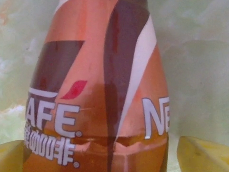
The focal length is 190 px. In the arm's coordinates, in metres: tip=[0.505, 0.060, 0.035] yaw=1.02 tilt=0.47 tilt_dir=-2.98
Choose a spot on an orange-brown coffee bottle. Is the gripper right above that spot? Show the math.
Orange-brown coffee bottle: at (98, 103)
Going straight down, the gripper lands at: (113, 132)
Error right in the picture ≈ 0.010 m (measured parallel to the ground, though from here the point appears left of the landing spot)
Error up in the picture ≈ 0.031 m
Picture right, in the arm's axes = (cos(yaw), sin(yaw)) = (cos(1.02), sin(1.02)) = (0.523, 0.852)
Picture up, in the arm's axes = (-sin(yaw), cos(yaw)) = (-0.852, 0.523)
Move = error right × picture right + error up × picture up = 0.010 × (0.523, 0.852) + 0.031 × (-0.852, 0.523) = (-0.021, 0.025) m
Goal = tip + move = (0.505, 0.060) + (-0.021, 0.025) = (0.484, 0.085) m
Distance to move = √((-0.021)² + 0.025²) = 0.033 m
Lined up (within 0.02 m)? 0.033 ≥ 0.02, so no
